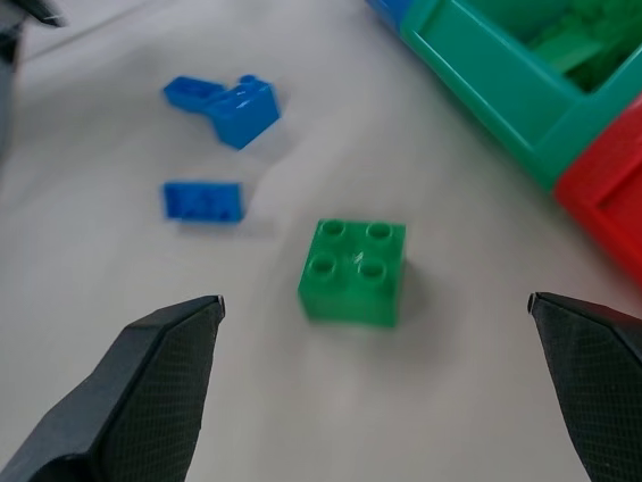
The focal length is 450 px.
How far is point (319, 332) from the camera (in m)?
0.149
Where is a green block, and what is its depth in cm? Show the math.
Pixel: (353, 269)
Edge pixels: (346, 322), (355, 220)
Size in the image = √((355 − 346)² + (322 − 220)²) = 102 px
Real size ≈ 3.4 cm
Depth = focal length × real size / size in the image = 450 × 3.4 / 102 = 15.0 cm
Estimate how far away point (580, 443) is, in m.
0.081
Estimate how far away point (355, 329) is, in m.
0.148
